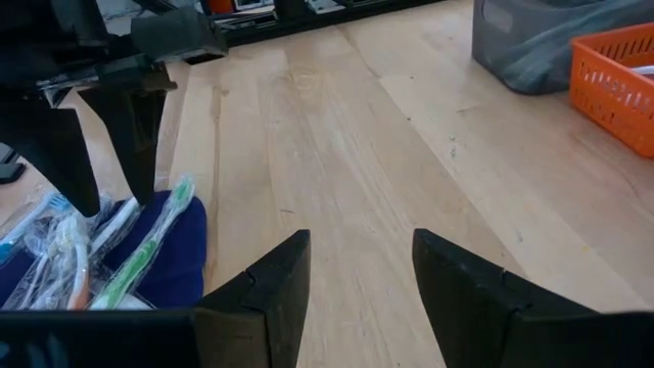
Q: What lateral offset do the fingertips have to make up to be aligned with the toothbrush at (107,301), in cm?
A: 14.3 centimeters to the left
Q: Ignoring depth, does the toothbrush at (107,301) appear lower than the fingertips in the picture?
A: yes
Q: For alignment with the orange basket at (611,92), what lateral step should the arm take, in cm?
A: 20.7 centimeters to the right
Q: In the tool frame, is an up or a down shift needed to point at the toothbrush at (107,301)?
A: down
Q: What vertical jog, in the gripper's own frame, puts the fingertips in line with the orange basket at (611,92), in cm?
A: 3.4 centimeters up
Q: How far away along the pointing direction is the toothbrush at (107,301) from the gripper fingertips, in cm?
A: approx. 6.3 centimeters
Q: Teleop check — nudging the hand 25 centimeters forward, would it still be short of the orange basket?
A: no
